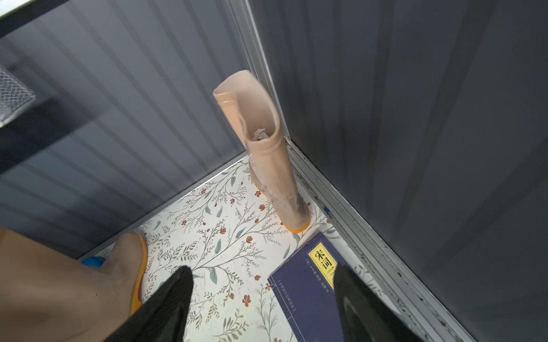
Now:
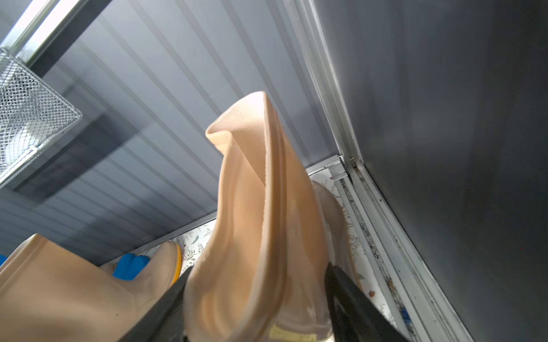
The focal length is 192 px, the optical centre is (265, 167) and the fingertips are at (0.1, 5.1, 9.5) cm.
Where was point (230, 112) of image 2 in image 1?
[229, 80]
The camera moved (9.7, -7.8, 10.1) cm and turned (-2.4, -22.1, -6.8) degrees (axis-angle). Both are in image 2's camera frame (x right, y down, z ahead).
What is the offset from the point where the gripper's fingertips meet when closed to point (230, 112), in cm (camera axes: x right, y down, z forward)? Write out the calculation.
In image 1: (229, 80)
Lens distortion: small
Without the rotation = (229, 80) rotated by (2.4, 22.1, 6.8) degrees = (315, 70)
Shift in x = 315 - 230 = 85 px
Pixels from centre = 315 - 265 = 50 px
Depth = (focal length * move right - pixels from centre * move ahead) / shift = (192 * 9.7 - 50 * 10.1) / 85 = (1862.4 - 505) / 85 = 1357.4 / 85 = 16.0 cm
Right of the camera ≈ -2.9 cm
Down from the camera ≈ -4.3 cm
From the fingertips = (right, down, depth) - fingertips = (-2.9, -4.3, 16.0) - (0.1, 5.1, 9.5) = (-3.0, -9.4, 6.5) cm
Between the fingers? no
